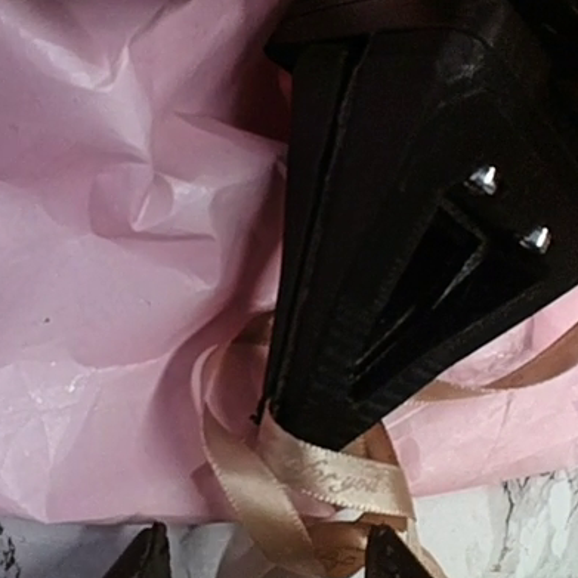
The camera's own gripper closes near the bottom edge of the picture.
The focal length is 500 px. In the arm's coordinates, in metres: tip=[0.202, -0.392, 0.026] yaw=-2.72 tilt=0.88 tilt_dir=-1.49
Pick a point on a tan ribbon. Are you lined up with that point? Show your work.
Tan ribbon: at (357, 479)
Where the gripper would land, going straight down: (266, 550)
Offset right in the image ≈ 0.014 m
Offset up in the image ≈ 0.014 m
Image right, in the arm's axes = (cos(yaw), sin(yaw)) = (cos(-2.72), sin(-2.72)) = (-0.912, -0.409)
Image up, in the arm's axes = (-sin(yaw), cos(yaw)) = (0.409, -0.912)
Move = offset right × image right + offset up × image up = 0.014 × (-0.912, -0.409) + 0.014 × (0.409, -0.912) = (-0.007, -0.018) m
Target = tip + move = (0.202, -0.392) + (-0.007, -0.018) = (0.195, -0.410) m
Distance to move = √((-0.007)² + (-0.018)²) = 0.019 m
Lined up (within 0.02 m)? 0.019 < 0.02, so yes
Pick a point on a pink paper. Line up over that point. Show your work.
Pink paper: at (31, 141)
Where the gripper would land, going straight down: (266, 550)
Offset right in the image ≈ -0.050 m
Offset up in the image ≈ 0.061 m
Image right, in the arm's axes = (cos(yaw), sin(yaw)) = (cos(-2.72), sin(-2.72)) = (-0.912, -0.409)
Image up, in the arm's axes = (-sin(yaw), cos(yaw)) = (0.409, -0.912)
Move = offset right × image right + offset up × image up = -0.050 × (-0.912, -0.409) + 0.061 × (0.409, -0.912) = (0.071, -0.035) m
Target = tip + move = (0.202, -0.392) + (0.071, -0.035) = (0.273, -0.427) m
Distance to move = √(0.071² + (-0.035)²) = 0.079 m
Lined up to begin with (within 0.02 m)? 0.079 ≥ 0.02, so no
